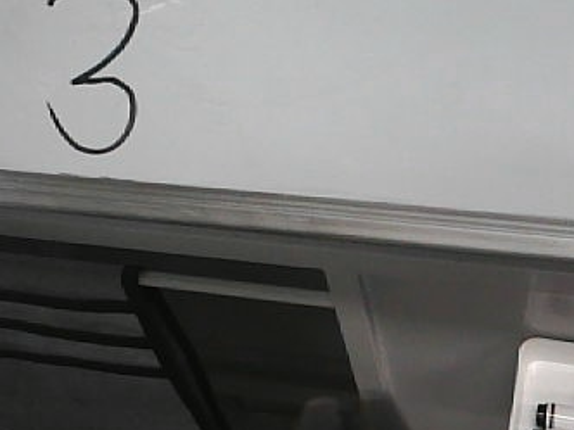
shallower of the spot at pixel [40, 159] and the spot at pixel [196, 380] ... the spot at pixel [40, 159]
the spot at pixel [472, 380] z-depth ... 528 millimetres
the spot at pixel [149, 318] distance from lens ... 577 millimetres
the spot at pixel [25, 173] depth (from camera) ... 458 millimetres
